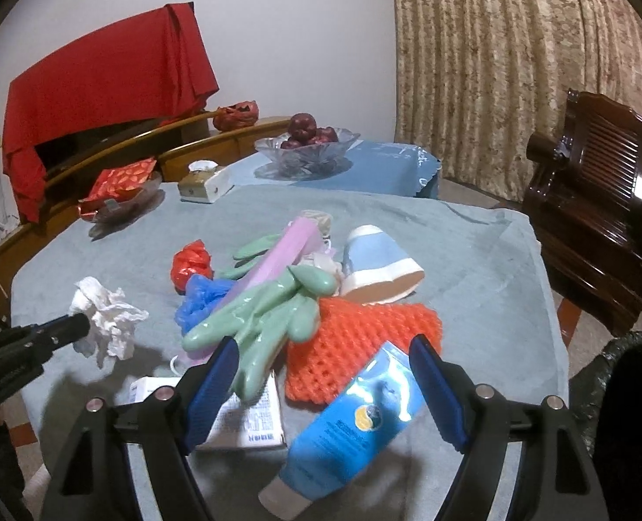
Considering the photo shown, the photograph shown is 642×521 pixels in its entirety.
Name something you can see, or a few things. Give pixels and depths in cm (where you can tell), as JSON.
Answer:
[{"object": "blue tube", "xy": [349, 427], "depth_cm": 14.2}, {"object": "paper cup", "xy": [380, 261], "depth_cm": 26.0}, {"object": "black trash bag", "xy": [630, 388]}, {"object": "dark wooden chair", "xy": [599, 213]}, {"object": "white box", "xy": [253, 423], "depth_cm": 14.6}]

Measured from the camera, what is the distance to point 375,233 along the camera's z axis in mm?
283

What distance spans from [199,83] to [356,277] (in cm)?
132.5

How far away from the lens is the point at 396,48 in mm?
1857

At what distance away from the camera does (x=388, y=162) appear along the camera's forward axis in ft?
2.323

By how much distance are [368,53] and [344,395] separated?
2485mm

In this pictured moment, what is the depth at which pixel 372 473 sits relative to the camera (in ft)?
0.443

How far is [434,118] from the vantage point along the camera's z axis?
1.924 m

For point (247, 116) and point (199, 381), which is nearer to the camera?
point (199, 381)

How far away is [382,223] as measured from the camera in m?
0.390

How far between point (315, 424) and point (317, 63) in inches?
84.70

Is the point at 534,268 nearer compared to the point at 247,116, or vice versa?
the point at 534,268

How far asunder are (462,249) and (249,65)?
5.784ft

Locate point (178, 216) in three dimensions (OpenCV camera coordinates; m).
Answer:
(-0.311, -0.097, 0.522)

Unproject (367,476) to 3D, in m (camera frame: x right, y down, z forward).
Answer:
(0.030, 0.143, 0.133)

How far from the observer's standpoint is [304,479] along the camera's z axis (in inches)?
4.72

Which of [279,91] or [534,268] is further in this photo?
[279,91]

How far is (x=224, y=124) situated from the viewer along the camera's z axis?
1242mm
